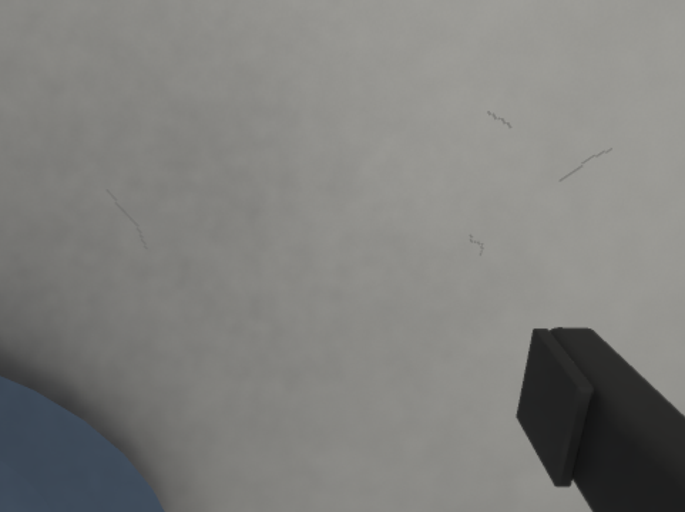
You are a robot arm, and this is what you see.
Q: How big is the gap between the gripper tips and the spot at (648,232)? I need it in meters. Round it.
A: Measured from the fingertips, the spot at (648,232) is 0.19 m away.
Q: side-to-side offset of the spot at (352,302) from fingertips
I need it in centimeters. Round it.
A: The side-to-side move that centers the gripper on the spot at (352,302) is 3 cm to the right.
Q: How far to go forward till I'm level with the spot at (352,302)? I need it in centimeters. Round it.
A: Along where the gripper points, the separation between its tips and the spot at (352,302) is 13 cm.
